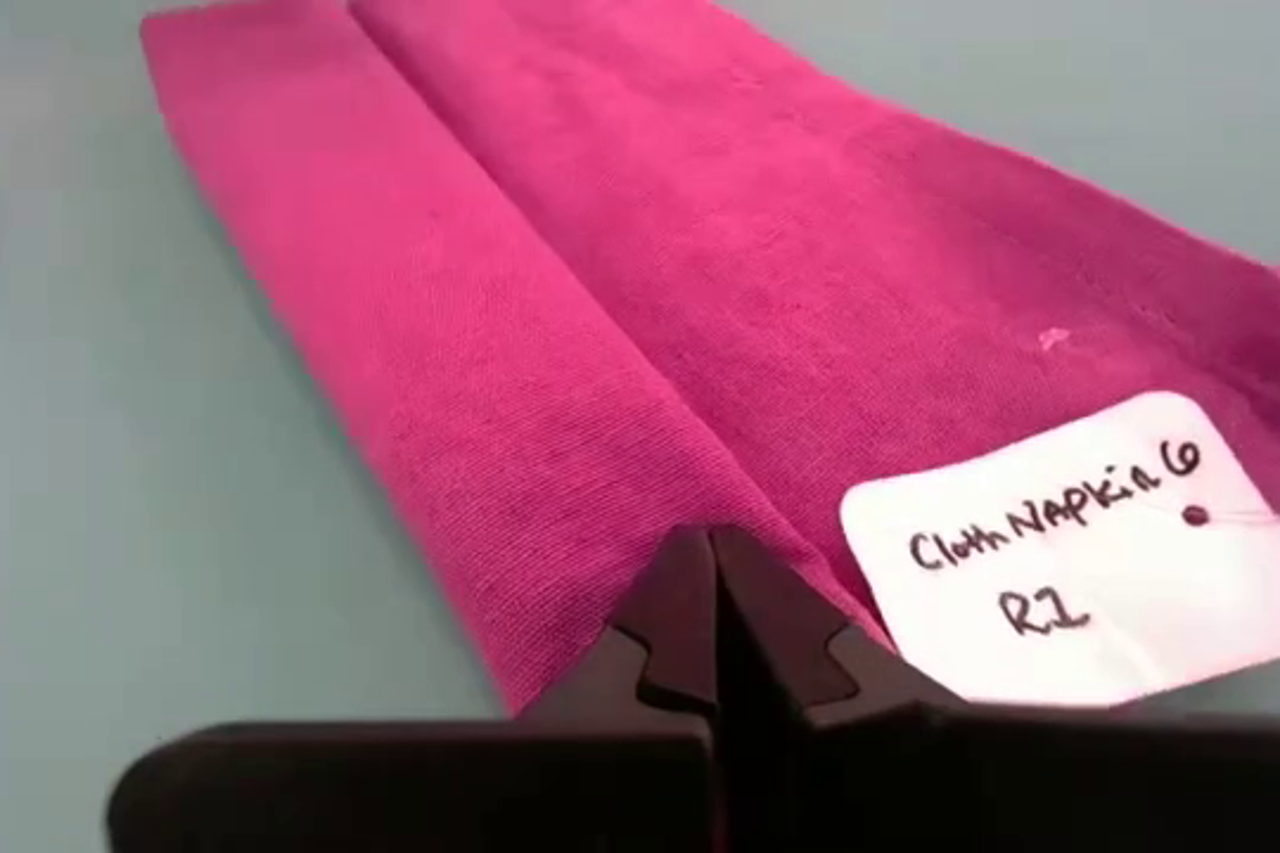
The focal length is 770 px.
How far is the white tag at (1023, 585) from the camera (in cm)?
11.4
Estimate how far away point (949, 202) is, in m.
0.15
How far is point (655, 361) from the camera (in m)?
0.14
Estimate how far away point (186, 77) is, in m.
0.17
